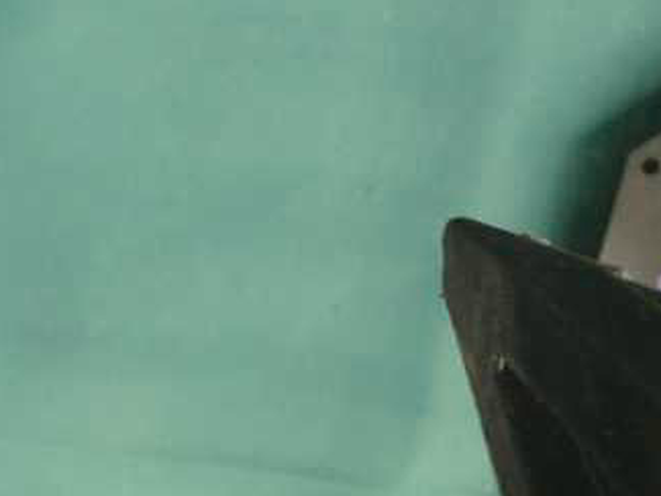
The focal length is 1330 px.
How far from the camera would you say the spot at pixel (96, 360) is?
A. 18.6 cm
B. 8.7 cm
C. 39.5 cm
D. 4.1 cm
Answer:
C
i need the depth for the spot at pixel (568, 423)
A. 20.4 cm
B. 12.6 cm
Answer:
B
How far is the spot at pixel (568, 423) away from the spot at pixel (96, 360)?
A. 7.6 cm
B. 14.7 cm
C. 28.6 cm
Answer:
C
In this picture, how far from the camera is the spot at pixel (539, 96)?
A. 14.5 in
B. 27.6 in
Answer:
A
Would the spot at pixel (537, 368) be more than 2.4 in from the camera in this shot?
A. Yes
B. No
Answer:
A
